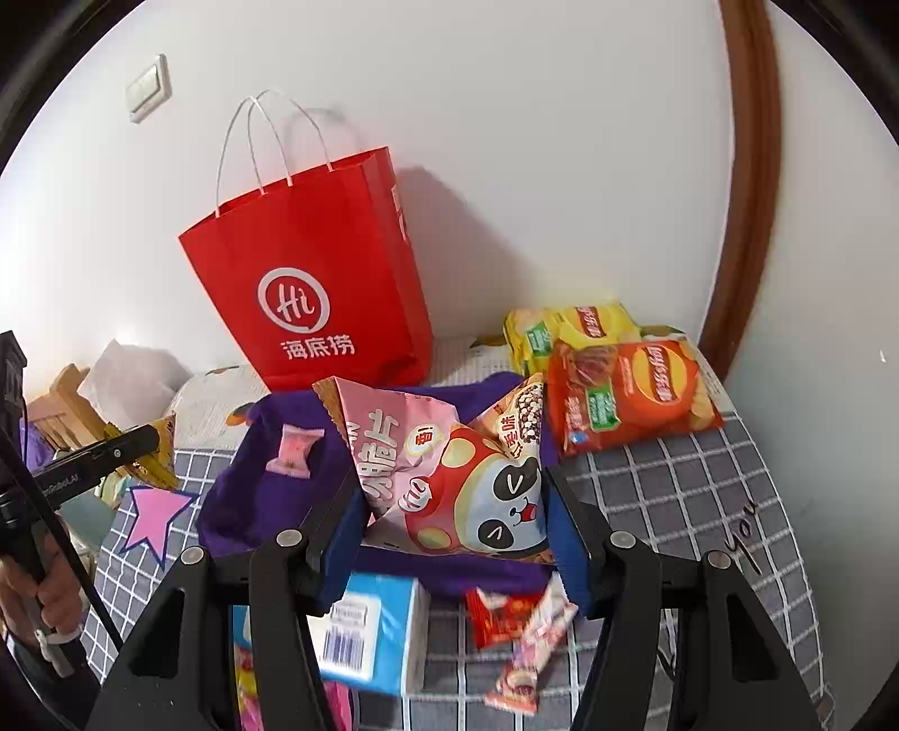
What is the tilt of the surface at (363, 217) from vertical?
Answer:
1°
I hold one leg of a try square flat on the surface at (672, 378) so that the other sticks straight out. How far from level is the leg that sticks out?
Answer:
58°
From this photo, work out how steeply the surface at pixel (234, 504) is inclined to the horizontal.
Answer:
58°
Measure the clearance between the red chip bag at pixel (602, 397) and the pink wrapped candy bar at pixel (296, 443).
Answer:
255 mm
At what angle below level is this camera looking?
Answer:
40°
